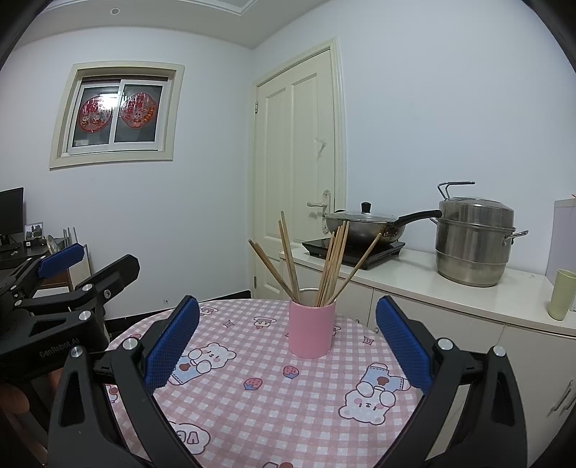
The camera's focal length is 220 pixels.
### If you measured from the camera, would pixel (354, 365) or pixel (212, 327) be closer?
Pixel (354, 365).

### closer to camera: pixel (352, 335) or pixel (380, 277)?
Pixel (352, 335).

### Please determine whether pixel (275, 77) is closer to the camera than pixel (234, 374). Yes or no?
No.

### Pixel (189, 100): less than 80 centimetres from camera? Yes or no?
No.

### Can you measure pixel (354, 365) to pixel (352, 335)? Roughly is fine. Say it as you would aloud.
Ten centimetres.

